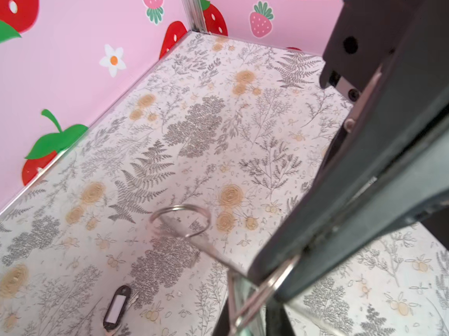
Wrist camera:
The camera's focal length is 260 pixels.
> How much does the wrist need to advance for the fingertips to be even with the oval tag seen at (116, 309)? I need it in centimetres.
15.8 centimetres
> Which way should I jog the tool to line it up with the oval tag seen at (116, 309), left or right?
left
